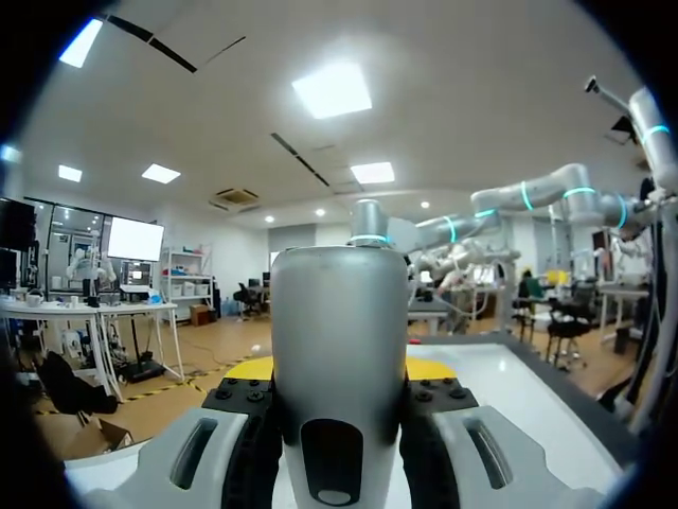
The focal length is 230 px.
| distance the probe seen at <339, 319> to pixel <364, 125> | 2.6 metres |
| distance from camera to pixel <491, 313> | 4.1 metres |
| point-to-point distance pixel <491, 313>–pixel <355, 138> | 4.4 metres |
| pixel <364, 125> range from camera | 2.2 metres |
